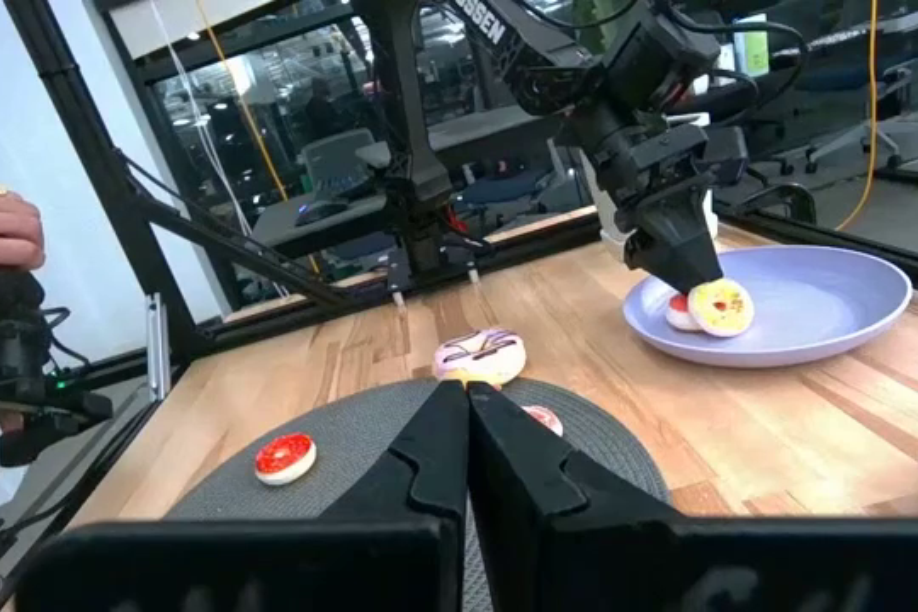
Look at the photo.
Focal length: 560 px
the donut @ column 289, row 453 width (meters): 0.049
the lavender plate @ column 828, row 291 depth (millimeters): 443
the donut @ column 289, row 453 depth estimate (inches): 17.1
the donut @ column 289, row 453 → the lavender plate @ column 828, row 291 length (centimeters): 45.0
